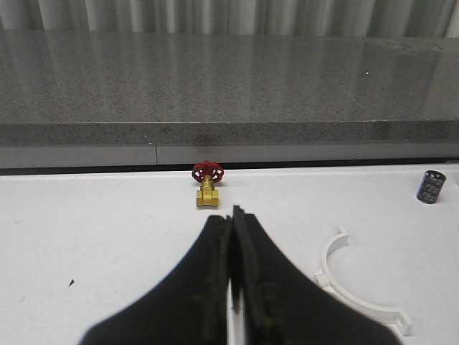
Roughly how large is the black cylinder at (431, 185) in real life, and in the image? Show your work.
Real span ≈ 5.3 cm
Edges: (424, 202), (437, 171)
Apparent span = √((437 − 424)² + (202 − 171)²) = 34 px
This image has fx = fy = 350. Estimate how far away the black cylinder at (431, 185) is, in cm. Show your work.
Distance from the camera = focal length × real span / apparent span = 350 × 5.3 / 34 = 54.6 cm
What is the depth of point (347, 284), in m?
0.42
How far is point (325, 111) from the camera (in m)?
0.61
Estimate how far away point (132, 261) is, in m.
0.44
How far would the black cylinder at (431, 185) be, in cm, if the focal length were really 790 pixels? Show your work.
Distance from the camera = focal length × real span / apparent span = 790 × 5.3 / 34 = 123.1 cm
